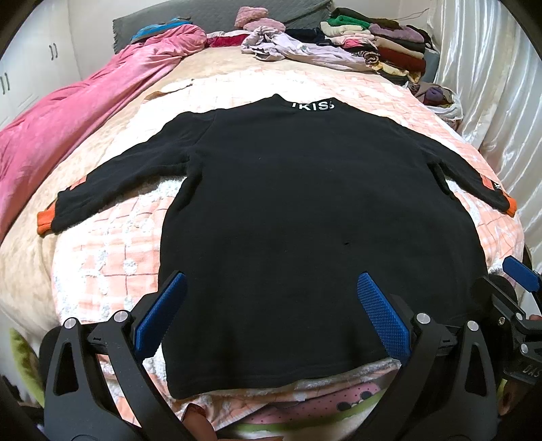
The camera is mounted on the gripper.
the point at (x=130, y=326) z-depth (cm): 6.0
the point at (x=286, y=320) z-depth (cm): 15.7
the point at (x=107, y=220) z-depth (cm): 20.6
